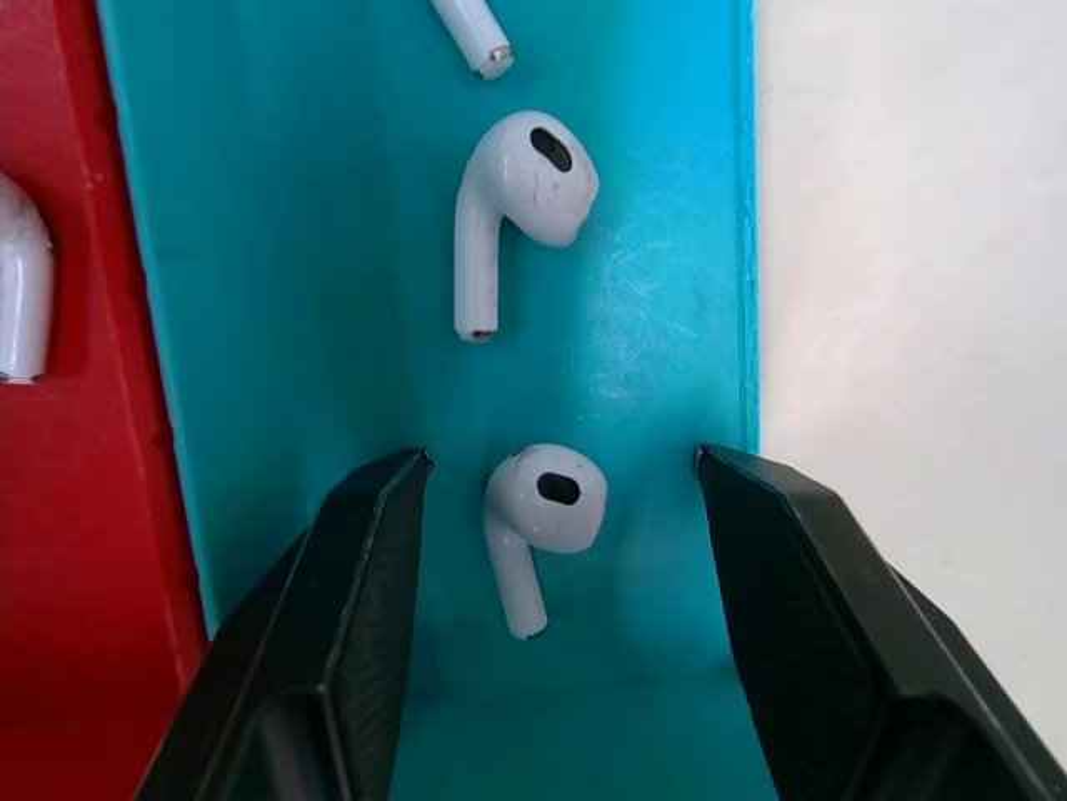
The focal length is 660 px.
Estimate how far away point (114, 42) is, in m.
0.067
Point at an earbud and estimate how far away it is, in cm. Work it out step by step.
Position in the image: (544, 509)
Opposite edges: (498, 587), (574, 451)
Apparent size = √((574 − 498)² + (587 − 451)²) = 156 px
True size ≈ 2.5 cm
Depth = focal length × true size / apparent size = 660 × 2.5 / 156 = 10.6 cm
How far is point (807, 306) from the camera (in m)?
0.110
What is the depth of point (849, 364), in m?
0.113
